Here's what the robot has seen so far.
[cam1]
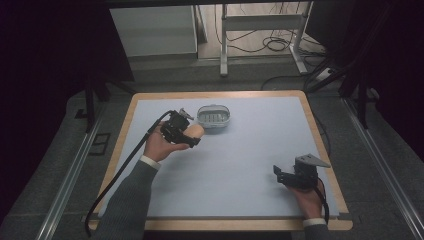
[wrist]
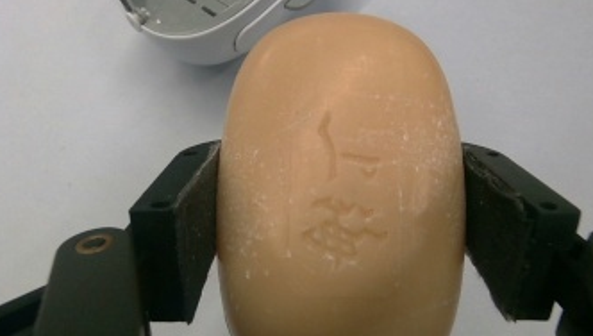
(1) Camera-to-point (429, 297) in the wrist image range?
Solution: Roughly 7.5 cm from the viewpoint.
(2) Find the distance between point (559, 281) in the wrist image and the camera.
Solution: 6.9 cm, roughly.
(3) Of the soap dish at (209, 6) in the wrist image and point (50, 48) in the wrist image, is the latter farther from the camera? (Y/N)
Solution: Y.
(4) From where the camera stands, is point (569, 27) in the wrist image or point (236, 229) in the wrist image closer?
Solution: Point (236, 229) in the wrist image is nearer the lens.
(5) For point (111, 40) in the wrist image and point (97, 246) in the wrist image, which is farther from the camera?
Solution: Point (111, 40) in the wrist image is the farther one.
